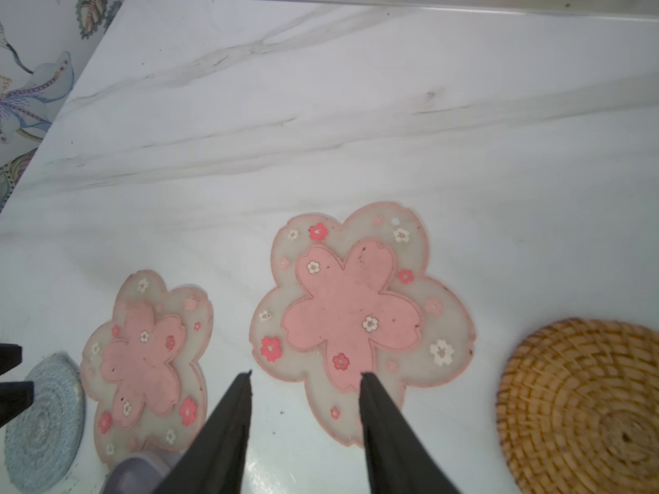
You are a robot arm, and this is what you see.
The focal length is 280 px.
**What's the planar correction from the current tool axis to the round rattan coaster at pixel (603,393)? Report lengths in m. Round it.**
right: 0.15 m, down: 0.04 m

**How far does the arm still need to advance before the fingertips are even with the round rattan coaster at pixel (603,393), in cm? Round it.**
3 cm

